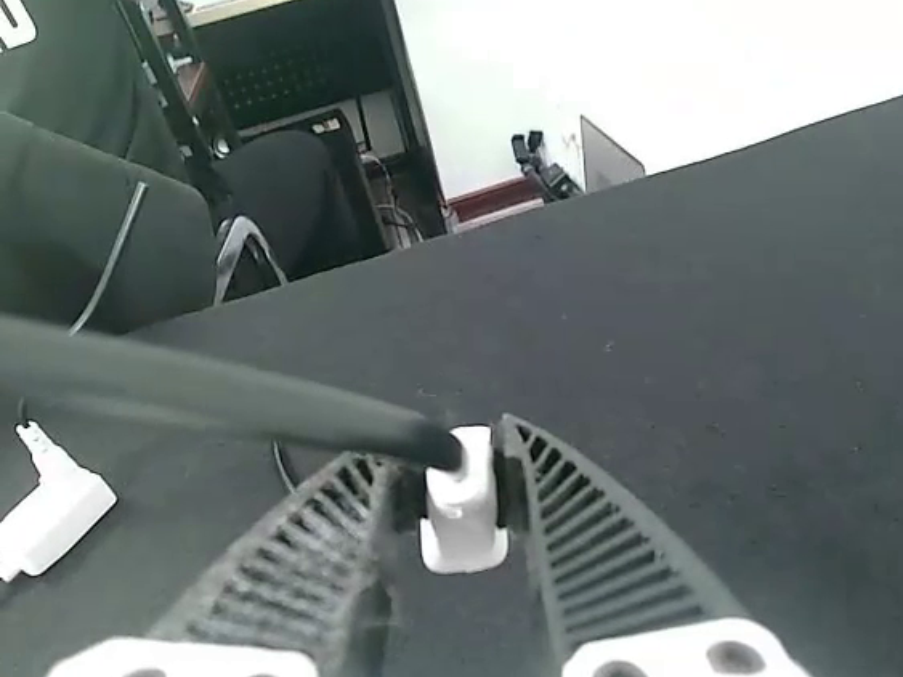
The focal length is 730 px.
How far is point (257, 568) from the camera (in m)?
0.090
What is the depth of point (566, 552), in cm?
9.5
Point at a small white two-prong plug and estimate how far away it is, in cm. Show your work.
Pixel: (462, 533)
Edges: (465, 427), (465, 573)
Span in pixels = 573 - 427 = 146 px
True span ≈ 2.5 cm
Distance = focal length * true span / span in pixels = 730 * 2.5 / 146 = 12.5 cm
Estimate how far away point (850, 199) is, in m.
0.406
